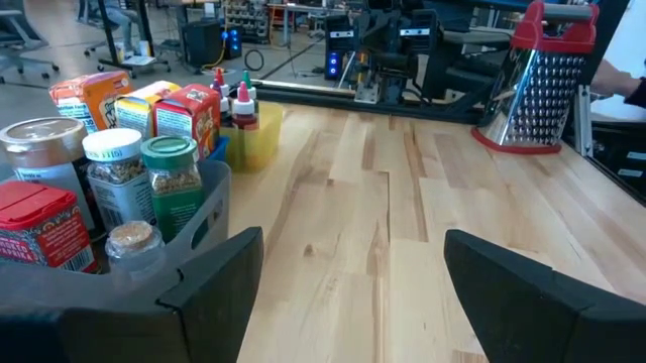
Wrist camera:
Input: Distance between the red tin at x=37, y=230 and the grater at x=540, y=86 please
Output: 71.1 centimetres.
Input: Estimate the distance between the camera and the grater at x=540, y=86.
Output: 57.3 centimetres.
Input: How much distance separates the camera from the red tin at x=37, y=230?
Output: 23.5 centimetres.
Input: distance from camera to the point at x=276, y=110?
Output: 51.7 centimetres.
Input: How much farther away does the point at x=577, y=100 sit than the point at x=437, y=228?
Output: 25.2 centimetres.
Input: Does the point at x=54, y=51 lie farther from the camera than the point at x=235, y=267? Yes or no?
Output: Yes.
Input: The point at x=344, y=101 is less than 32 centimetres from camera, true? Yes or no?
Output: No.
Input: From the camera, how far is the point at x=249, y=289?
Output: 9.3 centimetres.
